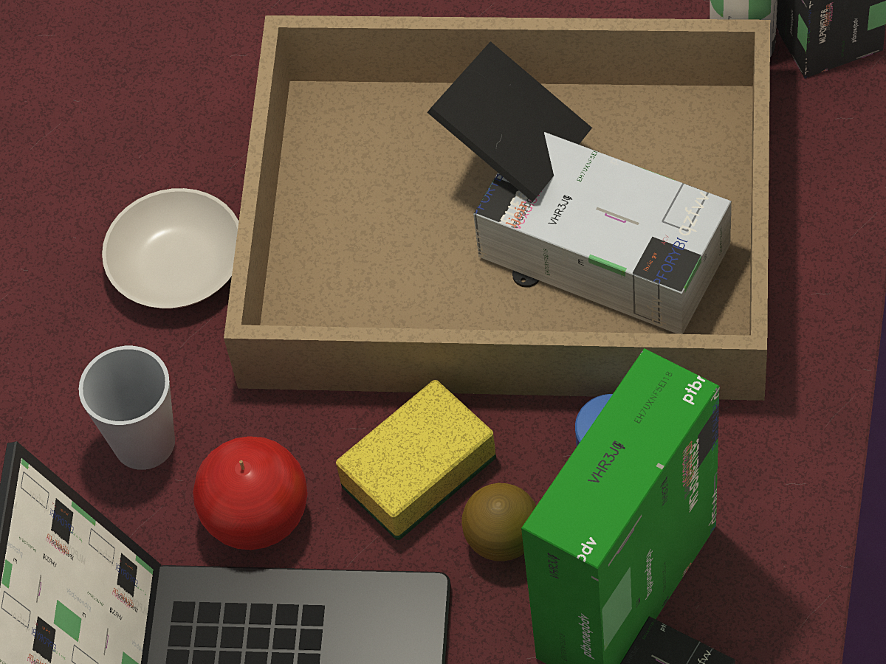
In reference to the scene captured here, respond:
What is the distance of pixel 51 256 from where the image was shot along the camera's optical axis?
2134 mm

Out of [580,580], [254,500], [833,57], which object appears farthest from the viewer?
[833,57]

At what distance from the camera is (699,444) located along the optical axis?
1.815m

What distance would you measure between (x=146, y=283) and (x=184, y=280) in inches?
1.17

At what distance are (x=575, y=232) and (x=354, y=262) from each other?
188 mm

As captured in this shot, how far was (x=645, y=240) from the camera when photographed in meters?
2.018

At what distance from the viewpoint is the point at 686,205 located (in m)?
2.031

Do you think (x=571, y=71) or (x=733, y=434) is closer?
(x=733, y=434)

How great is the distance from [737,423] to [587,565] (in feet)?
1.036

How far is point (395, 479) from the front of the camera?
1962mm

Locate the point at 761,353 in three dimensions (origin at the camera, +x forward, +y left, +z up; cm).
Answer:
(195.9, -23.2, -1.6)

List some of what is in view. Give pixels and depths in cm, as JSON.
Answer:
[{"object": "box", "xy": [624, 515], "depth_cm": 174.5}, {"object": "cup", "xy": [129, 398], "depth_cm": 202.6}]

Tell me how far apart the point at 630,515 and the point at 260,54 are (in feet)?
2.131

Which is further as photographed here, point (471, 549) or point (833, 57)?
point (833, 57)

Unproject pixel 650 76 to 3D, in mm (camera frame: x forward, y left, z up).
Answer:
(2161, -166, 205)

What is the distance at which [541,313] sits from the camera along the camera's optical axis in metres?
2.069

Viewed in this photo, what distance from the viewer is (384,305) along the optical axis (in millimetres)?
2083

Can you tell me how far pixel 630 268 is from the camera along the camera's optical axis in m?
2.006
